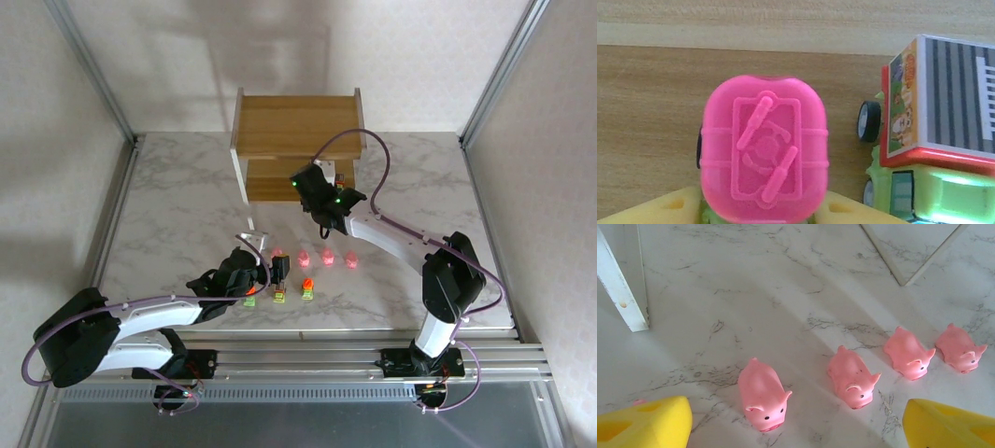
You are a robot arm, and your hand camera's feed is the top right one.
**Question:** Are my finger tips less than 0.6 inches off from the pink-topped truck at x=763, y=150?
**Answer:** No

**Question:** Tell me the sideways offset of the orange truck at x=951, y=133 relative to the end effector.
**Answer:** Right: 1.7 inches

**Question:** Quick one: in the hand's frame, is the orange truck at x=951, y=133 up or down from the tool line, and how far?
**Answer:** Up: 1.1 inches

